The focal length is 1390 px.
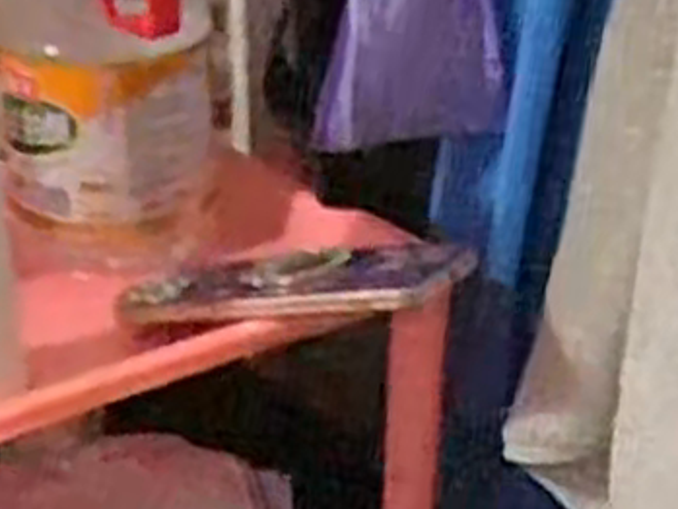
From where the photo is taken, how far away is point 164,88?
703 millimetres

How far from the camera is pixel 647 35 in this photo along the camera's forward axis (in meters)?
0.61

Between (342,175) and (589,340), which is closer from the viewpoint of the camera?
(589,340)

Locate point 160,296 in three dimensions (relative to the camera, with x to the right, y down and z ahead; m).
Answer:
(-0.085, 0.020, 0.655)

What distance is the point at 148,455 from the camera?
2.410 feet

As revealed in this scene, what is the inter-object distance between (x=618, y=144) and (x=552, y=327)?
0.289 ft

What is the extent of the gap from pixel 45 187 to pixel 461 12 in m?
0.24

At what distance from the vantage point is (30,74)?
70.2 centimetres

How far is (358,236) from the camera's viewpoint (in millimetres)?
750

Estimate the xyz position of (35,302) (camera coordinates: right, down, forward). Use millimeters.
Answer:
(-167, 26, 757)

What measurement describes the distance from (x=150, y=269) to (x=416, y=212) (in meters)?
0.21

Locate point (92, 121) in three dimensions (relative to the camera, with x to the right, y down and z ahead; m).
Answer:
(-0.125, -0.067, 0.696)

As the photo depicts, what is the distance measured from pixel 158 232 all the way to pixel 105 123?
0.07 meters

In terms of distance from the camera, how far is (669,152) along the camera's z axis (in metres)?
0.59

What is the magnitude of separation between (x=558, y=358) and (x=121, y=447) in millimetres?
238

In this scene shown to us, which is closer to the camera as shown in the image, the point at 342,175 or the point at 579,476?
the point at 579,476

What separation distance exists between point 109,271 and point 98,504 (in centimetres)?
12.3

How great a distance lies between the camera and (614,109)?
24.29 inches

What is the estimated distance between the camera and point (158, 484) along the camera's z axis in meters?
0.72

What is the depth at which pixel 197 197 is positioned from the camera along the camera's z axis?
73.7cm
